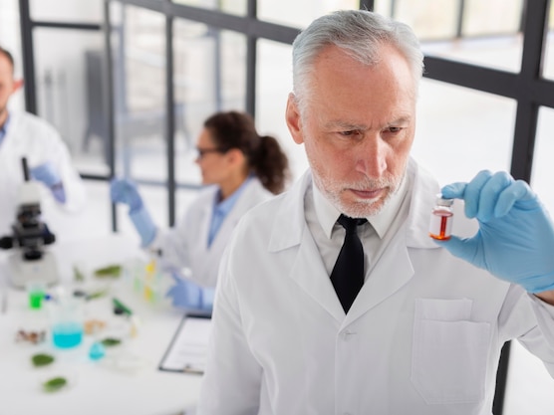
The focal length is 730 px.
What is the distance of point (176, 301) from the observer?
9.10ft

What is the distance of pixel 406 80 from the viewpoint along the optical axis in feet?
4.77

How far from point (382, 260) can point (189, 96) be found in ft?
13.1

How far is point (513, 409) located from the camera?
234cm

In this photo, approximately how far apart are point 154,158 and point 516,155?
4341 millimetres

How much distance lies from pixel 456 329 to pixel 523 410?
0.89 metres

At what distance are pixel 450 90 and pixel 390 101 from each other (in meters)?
1.10

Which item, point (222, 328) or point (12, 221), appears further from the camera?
point (12, 221)

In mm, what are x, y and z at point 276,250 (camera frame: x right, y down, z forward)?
(-1, 101, 1731)

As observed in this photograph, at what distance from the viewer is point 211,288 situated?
114 inches

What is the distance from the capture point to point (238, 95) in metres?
5.00

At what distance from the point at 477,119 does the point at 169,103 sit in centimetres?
200

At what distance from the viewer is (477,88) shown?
2.08 meters

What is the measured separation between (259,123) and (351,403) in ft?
6.88

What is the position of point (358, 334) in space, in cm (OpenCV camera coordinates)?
(18, 28, 162)

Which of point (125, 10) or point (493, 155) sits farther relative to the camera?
point (125, 10)

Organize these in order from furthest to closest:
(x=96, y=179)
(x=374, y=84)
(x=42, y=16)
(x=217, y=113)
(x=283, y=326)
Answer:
(x=42, y=16)
(x=96, y=179)
(x=217, y=113)
(x=283, y=326)
(x=374, y=84)

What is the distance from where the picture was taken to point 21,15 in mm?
4721

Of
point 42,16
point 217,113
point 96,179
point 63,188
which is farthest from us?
point 42,16

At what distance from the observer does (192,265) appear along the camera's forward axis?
3.27 meters

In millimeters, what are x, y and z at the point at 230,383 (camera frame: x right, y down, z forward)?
(-113, 429, 1776)

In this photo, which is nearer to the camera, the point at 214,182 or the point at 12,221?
the point at 214,182

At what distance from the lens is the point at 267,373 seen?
173 cm
